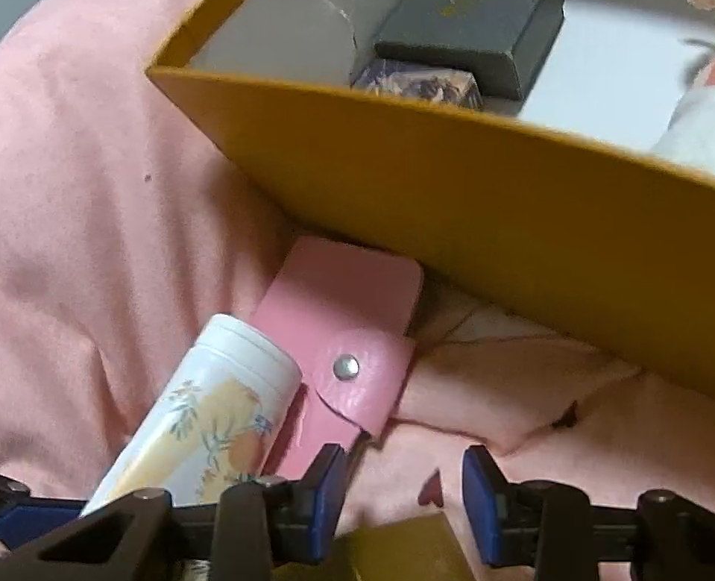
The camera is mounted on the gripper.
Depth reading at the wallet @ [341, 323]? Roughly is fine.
217 mm

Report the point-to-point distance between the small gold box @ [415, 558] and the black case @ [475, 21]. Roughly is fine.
224 mm

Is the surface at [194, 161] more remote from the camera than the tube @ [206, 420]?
yes

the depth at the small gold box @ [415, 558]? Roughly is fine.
149 mm

